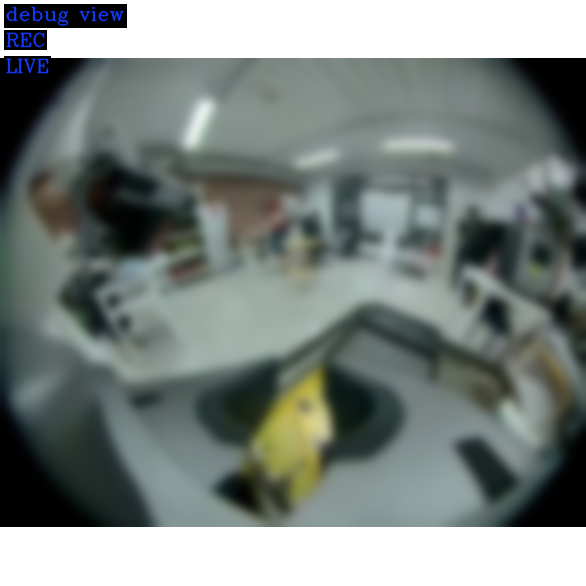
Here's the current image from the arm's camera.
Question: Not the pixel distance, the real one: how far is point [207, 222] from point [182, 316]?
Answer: 2.01 m

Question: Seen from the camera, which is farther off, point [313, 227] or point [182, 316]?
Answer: point [313, 227]

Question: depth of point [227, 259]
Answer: 2.97 m

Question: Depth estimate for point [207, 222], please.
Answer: 2.36 m

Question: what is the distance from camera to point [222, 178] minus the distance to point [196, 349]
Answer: 1.61 m

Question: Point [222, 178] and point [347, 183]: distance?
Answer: 3.74 m

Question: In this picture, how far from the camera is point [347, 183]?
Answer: 3.72 m

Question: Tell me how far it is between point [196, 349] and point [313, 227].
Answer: 2.94 m

